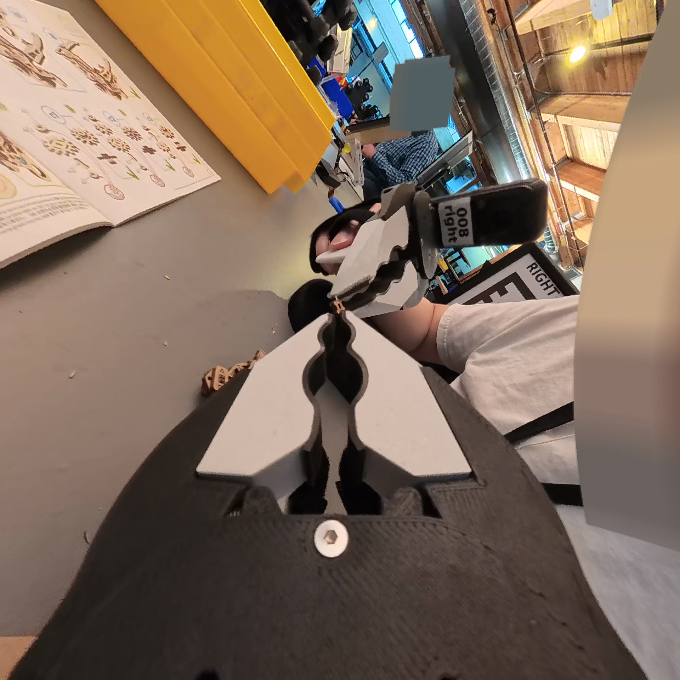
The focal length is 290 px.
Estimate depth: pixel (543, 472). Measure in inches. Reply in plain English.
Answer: Estimated at 10.0 inches.
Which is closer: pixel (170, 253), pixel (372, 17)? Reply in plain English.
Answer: Pixel (170, 253) is closest.
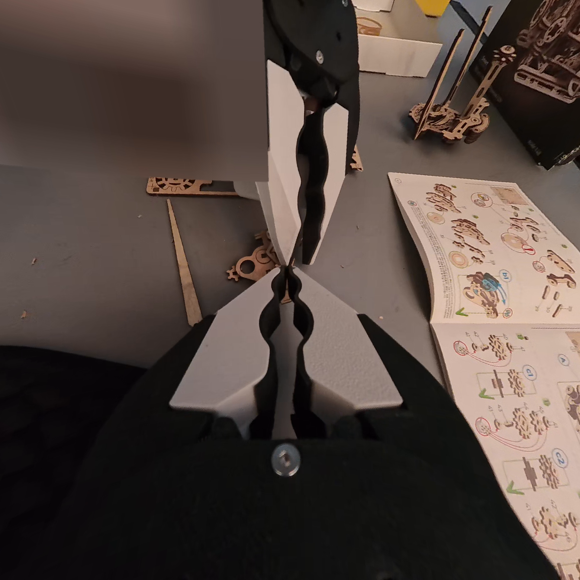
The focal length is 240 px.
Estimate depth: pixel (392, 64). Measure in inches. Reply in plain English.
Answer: Estimated at 11.9 inches.
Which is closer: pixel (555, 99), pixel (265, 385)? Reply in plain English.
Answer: Pixel (265, 385) is closest.
